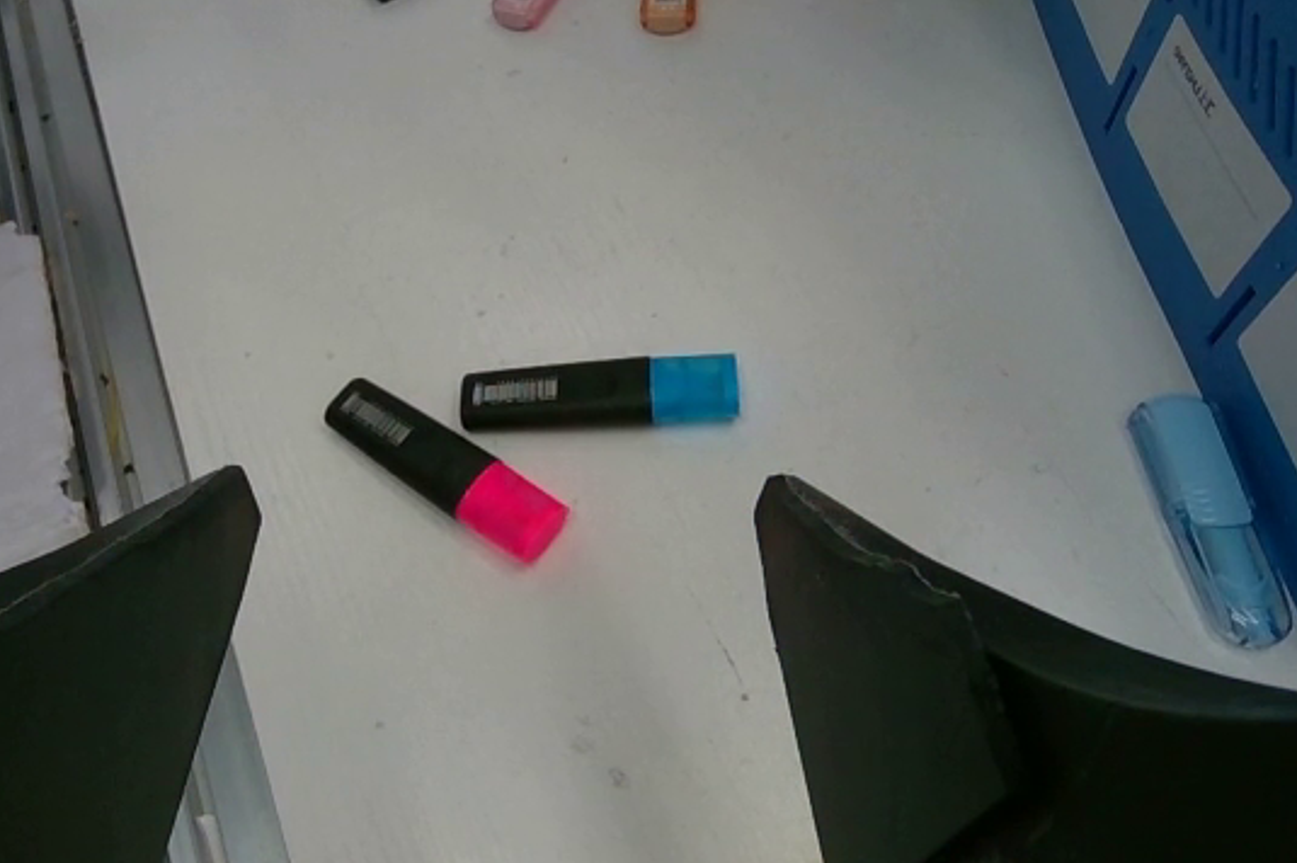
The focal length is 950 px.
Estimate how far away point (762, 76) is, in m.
0.44
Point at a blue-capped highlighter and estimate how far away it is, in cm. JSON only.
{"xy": [1203, 500], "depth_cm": 30.4}
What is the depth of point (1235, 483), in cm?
30.4
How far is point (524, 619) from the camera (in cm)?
33.0
